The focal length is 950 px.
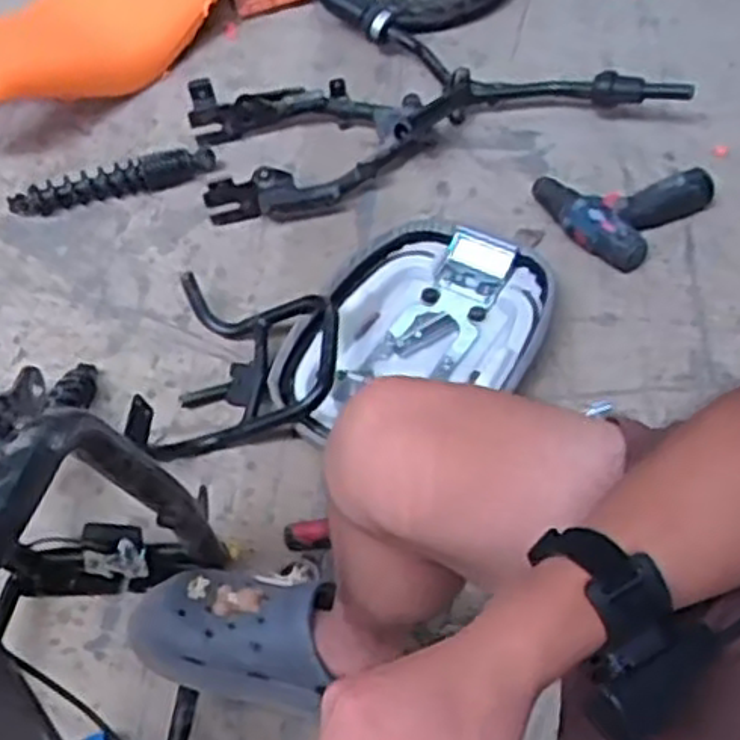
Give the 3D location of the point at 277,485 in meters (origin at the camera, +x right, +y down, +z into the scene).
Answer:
(-0.103, 0.129, 1.054)

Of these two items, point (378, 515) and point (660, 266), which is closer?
point (378, 515)

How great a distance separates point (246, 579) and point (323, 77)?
0.918 m

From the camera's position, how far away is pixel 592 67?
1.507 meters

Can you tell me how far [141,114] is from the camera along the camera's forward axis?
1.565 meters

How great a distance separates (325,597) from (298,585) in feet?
0.091

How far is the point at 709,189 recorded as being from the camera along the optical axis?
1276 millimetres

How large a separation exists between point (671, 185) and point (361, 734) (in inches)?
41.14

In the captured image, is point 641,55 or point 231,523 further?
point 641,55

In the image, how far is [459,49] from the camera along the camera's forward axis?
156.1 cm

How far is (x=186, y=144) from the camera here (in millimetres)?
1462

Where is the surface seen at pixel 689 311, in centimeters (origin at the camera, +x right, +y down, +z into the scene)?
(39.8, -7.2, 116.9)

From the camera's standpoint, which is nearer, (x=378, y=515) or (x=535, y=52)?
(x=378, y=515)

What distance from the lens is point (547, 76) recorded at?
4.937 feet

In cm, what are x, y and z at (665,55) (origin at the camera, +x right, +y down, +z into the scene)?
(48.0, -51.1, 153.9)

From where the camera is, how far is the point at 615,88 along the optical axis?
4.558 ft

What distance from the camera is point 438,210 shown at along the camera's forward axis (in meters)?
1.343

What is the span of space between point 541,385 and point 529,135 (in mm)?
470

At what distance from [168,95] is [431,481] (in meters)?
1.249

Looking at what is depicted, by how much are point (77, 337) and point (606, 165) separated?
77.9cm

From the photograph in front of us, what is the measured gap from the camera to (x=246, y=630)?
834mm

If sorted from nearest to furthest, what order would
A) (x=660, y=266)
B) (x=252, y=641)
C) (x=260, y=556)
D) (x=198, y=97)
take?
(x=252, y=641) → (x=260, y=556) → (x=660, y=266) → (x=198, y=97)

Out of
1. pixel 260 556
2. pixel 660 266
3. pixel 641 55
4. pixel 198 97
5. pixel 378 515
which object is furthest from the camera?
pixel 641 55
